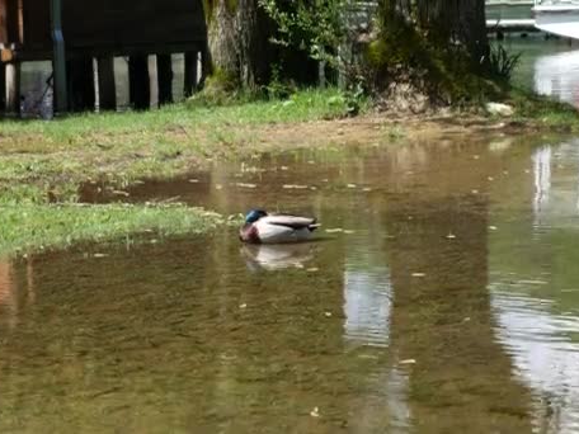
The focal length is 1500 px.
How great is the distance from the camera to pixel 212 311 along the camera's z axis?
809 centimetres

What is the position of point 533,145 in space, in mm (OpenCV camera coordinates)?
(2505, -735, 15376)

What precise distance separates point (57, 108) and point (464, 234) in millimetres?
13023

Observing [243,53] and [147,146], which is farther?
[243,53]

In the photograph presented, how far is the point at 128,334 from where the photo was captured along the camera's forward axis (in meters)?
7.58

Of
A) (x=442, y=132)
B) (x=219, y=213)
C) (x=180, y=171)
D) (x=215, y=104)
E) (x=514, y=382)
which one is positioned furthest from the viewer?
(x=215, y=104)

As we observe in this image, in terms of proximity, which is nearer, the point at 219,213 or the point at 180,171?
the point at 219,213

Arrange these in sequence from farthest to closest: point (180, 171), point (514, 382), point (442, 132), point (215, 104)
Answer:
1. point (215, 104)
2. point (442, 132)
3. point (180, 171)
4. point (514, 382)

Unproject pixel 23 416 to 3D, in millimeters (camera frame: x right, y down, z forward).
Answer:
(-1090, 820, 6117)

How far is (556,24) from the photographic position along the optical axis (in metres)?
42.8

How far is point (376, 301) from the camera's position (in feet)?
27.1

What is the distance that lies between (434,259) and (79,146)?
23.7 feet

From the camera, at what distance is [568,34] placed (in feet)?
141

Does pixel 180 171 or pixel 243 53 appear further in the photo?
pixel 243 53

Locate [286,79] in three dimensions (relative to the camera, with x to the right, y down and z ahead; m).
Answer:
(-0.05, -2.04, 22.11)

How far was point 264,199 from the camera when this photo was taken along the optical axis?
40.0ft

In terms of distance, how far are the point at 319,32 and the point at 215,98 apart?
2.36 meters

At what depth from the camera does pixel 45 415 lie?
6.15m

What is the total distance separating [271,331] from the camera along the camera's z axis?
24.9 ft

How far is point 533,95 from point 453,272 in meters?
9.66

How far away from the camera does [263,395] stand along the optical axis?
640 cm

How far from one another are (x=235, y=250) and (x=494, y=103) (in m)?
8.66

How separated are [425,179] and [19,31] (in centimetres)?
1135
